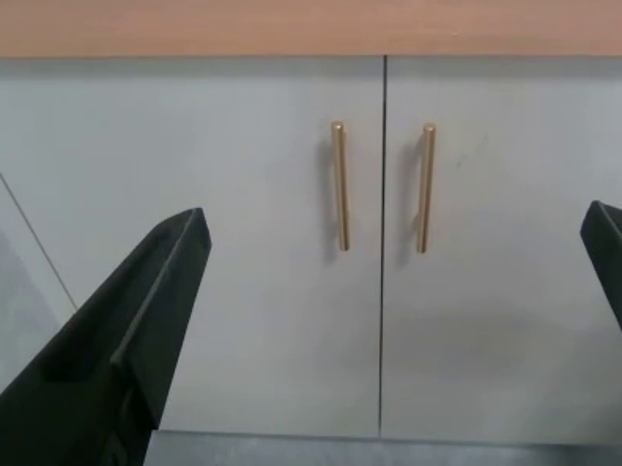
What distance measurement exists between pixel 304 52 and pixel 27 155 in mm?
314

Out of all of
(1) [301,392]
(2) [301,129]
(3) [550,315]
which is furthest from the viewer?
(1) [301,392]

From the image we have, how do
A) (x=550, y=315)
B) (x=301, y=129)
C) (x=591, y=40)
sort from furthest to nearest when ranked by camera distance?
(x=550, y=315), (x=301, y=129), (x=591, y=40)

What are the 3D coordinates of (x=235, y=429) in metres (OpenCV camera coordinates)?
(-0.128, 0.336, 0.883)

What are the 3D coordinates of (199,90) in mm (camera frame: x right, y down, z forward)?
(-99, -127, 471)

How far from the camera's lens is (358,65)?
0.43 m

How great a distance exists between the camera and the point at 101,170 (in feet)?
1.79

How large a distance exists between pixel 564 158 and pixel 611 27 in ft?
0.39

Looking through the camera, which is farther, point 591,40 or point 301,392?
point 301,392

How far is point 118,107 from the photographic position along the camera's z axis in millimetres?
494

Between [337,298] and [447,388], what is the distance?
0.25m

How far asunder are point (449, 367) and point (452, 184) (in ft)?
1.05

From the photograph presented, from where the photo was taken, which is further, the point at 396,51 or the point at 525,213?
the point at 525,213

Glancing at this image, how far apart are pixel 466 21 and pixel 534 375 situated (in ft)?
1.66

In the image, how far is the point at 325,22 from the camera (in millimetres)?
455

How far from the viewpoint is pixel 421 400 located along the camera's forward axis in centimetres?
77.8

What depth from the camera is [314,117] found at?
47.4 cm

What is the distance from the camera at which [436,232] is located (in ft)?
1.81

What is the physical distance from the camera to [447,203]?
0.52m

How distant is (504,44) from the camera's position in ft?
1.33

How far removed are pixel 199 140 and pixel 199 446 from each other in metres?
0.70

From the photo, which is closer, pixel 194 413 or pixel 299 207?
pixel 299 207

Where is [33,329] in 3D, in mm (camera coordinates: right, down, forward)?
(-355, 125, 688)
